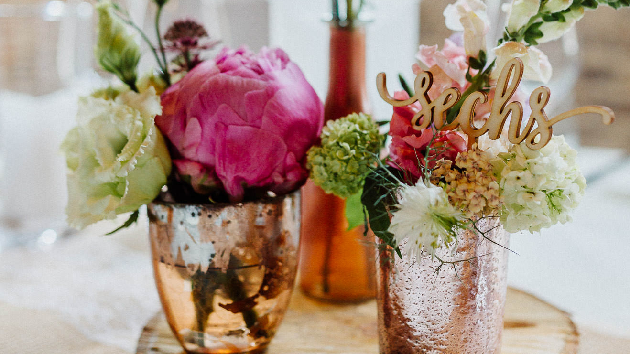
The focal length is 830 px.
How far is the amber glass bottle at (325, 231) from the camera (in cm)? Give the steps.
Edge pixels: (337, 24), (335, 302)
Physical size ≈ 26.2 cm
Size in pixels = √((337 − 335)² + (302 − 24)²) = 278 px
Depth = focal length × physical size / size in pixels = 830 × 26.2 / 278 = 78.2 cm
